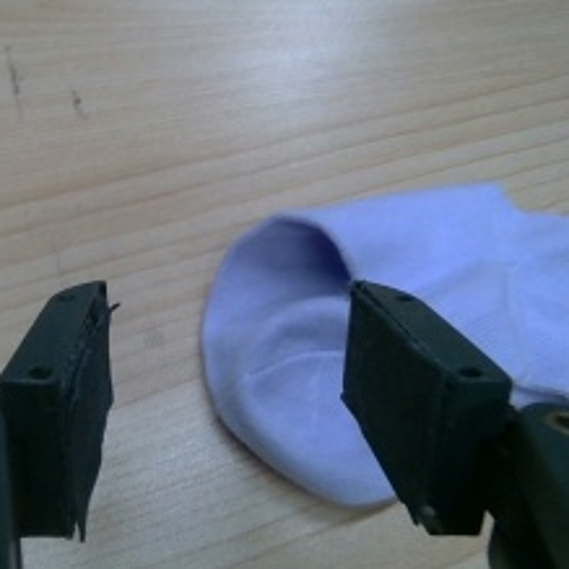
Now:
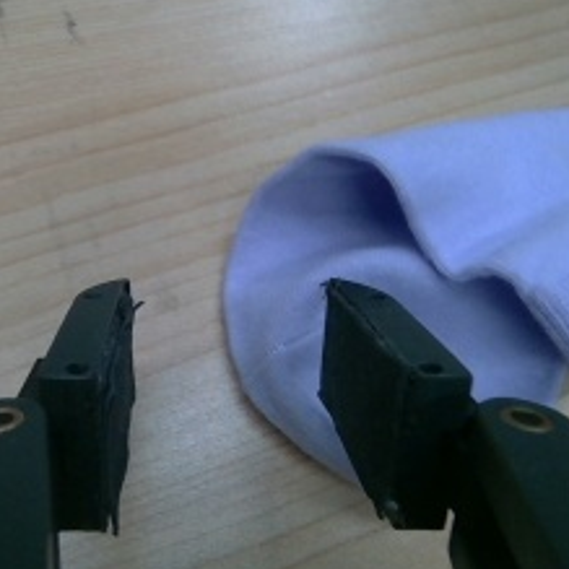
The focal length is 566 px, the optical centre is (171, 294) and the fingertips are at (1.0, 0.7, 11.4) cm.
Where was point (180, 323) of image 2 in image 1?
[165, 356]
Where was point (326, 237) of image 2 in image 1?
[287, 287]
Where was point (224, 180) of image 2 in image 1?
[205, 237]
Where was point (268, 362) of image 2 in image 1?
[237, 389]
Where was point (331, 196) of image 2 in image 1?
[292, 253]
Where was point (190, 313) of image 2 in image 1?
[174, 348]
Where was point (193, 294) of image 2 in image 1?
[176, 333]
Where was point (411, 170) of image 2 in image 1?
[354, 234]
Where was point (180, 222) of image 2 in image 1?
[167, 272]
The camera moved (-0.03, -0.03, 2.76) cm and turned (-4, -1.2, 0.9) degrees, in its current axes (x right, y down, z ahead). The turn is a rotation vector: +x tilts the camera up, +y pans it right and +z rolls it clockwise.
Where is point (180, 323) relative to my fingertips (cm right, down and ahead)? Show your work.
Same point in image 1: (165, 356)
Lens distortion: small
Corrected for the turn = (165, 356) rotated by (4, 1.2, -0.9) degrees = (178, 316)
Shift in y = 316 - 323 = -7 px, too small to triangulate
Estimated depth ≈ 13.4 cm
Right of the camera = (x - centre x) × depth / focal length = (180 - 171) × 13.4 / 566 = 0.2 cm
Down from the camera = (y - centre y) × depth / focal length = (323 - 294) × 13.4 / 566 = 0.7 cm
Offset = (right, down, depth) - fingertips = (0.2, 0.7, 13.4) - (1.0, 0.7, 11.4) = (-0.8, 0.0, 2.0) cm
Would closing now pinch that exact spot? no
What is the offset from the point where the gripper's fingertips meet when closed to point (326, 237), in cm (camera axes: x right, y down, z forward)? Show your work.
Same point in image 1: (287, 287)
Lens distortion: small
Corrected for the turn = (287, 287) rotated by (4, 1.2, -0.9) degrees = (299, 245)
Shift in x = 299 - 326 = -27 px
Pixels from centre = 299 - 171 = 128 px
Depth = (focal length × move right - pixels from centre × move ahead) / shift = (566 × (-0.03) - 128 × 2.76) / (-27) = (-16.98 - 353.28) / (-27) = -370.26 / (-27) = 13.7 cm
Right of the camera = (x - centre x) × depth / focal length = (326 - 171) × 13.7 / 566 = 3.8 cm
Down from the camera = (y - centre y) × depth / focal length = (237 - 294) × 13.7 / 566 = -1.4 cm
Offset = (right, down, depth) - fingertips = (3.8, -1.4, 13.7) - (1.0, 0.7, 11.4) = (2.8, -2.1, 2.3) cm
Would closing now pinch that exact spot? no
